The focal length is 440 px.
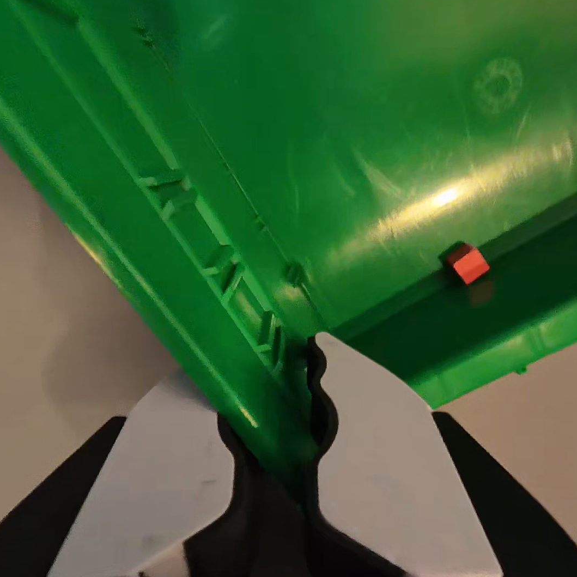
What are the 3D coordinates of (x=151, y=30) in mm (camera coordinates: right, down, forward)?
(-43, -77, 154)

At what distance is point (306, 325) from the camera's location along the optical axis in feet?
0.524

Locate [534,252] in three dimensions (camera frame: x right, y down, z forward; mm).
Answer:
(89, -11, 164)

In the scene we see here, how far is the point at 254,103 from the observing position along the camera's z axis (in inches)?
6.35

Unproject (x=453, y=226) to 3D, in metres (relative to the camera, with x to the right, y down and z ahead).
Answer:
(0.062, -0.021, 0.173)

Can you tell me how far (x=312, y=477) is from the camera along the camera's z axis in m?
0.074

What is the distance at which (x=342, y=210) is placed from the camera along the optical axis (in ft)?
0.562

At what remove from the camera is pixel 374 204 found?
0.171m

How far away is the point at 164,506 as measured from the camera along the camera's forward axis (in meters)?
0.068

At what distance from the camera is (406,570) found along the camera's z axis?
5.7cm

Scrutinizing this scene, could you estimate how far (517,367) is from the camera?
0.140 m

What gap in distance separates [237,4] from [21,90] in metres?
0.094

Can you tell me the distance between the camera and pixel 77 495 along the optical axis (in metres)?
0.069
